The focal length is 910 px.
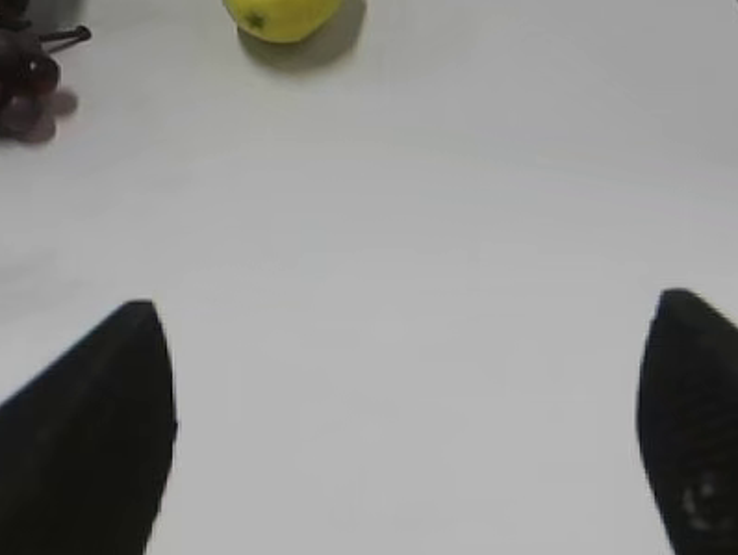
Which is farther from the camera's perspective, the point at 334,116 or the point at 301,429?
the point at 334,116

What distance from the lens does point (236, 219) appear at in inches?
15.67

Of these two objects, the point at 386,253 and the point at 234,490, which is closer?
the point at 234,490

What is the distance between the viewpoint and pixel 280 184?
40.9 cm

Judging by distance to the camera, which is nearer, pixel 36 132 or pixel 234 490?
pixel 234 490

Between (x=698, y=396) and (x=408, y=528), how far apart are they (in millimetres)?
252

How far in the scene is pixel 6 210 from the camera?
0.392 metres

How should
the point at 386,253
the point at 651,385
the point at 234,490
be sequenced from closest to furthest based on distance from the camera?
the point at 651,385, the point at 234,490, the point at 386,253

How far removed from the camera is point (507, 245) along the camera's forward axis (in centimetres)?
40.3

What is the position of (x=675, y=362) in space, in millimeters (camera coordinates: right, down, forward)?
(36, 10, 107)

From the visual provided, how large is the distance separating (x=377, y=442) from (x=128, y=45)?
22.9 centimetres

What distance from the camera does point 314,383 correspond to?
36.5cm

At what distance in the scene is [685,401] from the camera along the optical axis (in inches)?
4.16

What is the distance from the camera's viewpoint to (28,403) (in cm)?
9.4

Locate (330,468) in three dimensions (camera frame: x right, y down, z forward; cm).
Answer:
(-1.4, 7.0, 34.9)

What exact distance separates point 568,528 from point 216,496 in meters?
0.129

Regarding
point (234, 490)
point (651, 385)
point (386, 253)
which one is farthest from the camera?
point (386, 253)

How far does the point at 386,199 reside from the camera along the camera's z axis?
41.0 centimetres

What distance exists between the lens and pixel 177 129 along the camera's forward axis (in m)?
0.419

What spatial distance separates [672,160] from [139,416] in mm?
376

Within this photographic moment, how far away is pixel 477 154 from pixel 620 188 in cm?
7.0

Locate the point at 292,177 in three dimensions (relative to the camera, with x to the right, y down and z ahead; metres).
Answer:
(-0.035, -0.045, 0.412)

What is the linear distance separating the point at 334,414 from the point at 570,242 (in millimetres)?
133
